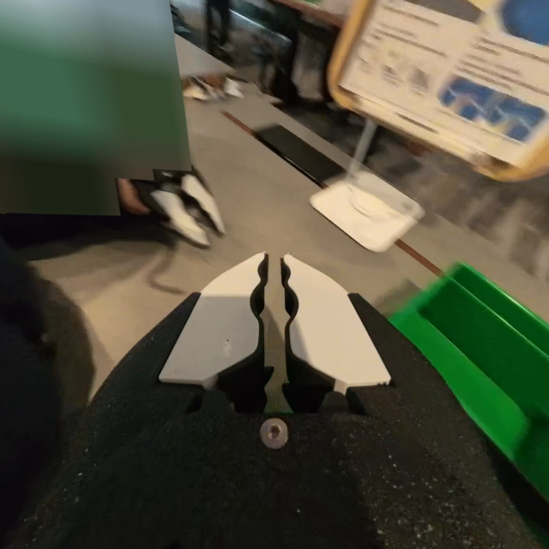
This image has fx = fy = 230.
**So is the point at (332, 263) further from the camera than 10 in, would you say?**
yes

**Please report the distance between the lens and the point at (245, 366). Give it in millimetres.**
67 mm

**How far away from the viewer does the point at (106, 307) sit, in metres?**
0.293 m

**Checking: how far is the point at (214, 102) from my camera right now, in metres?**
0.663 m

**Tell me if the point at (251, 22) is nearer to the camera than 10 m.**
yes

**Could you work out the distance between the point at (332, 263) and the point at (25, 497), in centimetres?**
41.7 cm

